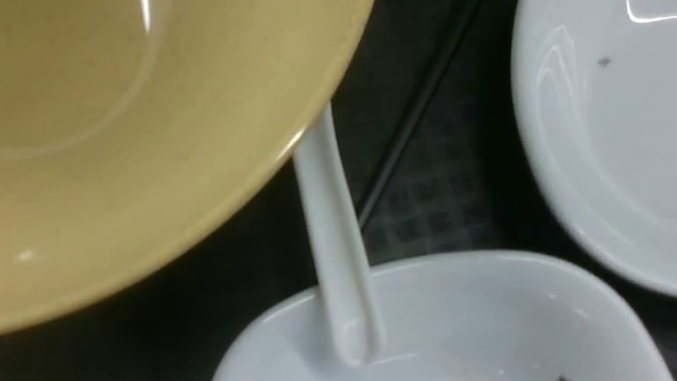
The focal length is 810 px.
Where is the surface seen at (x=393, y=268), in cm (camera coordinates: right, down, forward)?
(1.5, 2.2, 22.7)

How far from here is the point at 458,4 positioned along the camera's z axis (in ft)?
0.922

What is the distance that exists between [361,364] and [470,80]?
0.337 ft

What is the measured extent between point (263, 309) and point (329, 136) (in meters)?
0.056

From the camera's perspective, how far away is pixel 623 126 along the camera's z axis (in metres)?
0.264

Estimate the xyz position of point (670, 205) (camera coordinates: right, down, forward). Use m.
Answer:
(0.100, 0.005, 0.255)

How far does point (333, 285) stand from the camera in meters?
0.222

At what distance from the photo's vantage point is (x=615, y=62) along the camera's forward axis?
0.890 feet

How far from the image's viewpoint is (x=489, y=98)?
0.885 ft

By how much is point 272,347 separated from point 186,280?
0.132 feet

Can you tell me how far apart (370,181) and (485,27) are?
66 millimetres

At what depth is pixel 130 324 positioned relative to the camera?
0.785 feet

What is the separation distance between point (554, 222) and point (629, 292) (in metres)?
0.030

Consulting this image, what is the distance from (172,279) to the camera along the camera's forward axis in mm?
244

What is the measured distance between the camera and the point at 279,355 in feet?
0.727

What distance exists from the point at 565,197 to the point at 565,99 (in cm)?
4.0

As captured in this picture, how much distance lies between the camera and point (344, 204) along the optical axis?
0.235 meters

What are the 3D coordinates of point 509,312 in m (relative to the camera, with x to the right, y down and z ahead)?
(0.048, 0.034, 0.230)
